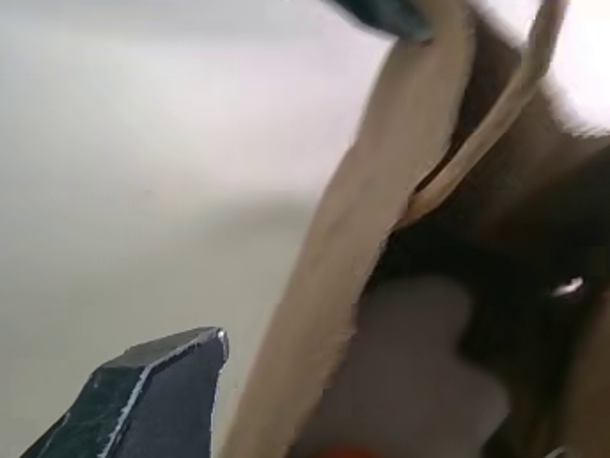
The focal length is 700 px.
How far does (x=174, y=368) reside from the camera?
0.265ft

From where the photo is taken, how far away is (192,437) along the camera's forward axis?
85 millimetres

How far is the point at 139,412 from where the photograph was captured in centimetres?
7.0

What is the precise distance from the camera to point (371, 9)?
6.63 inches
